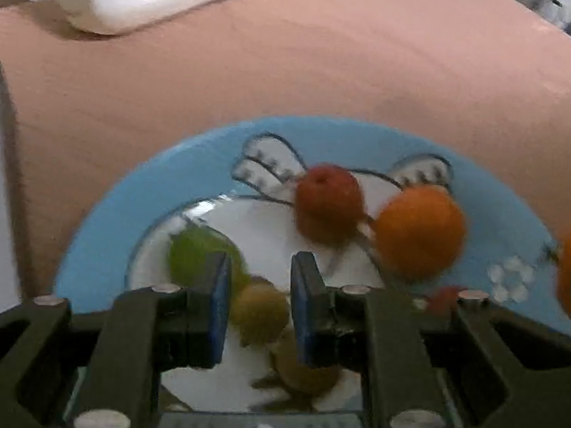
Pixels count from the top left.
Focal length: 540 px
Give me the range from the camera to the blue plate. A rough figure will do. Answer: 24 cm
gripper aperture needed for the orange at (419, 229)? A rough figure will do. Answer: 4 cm
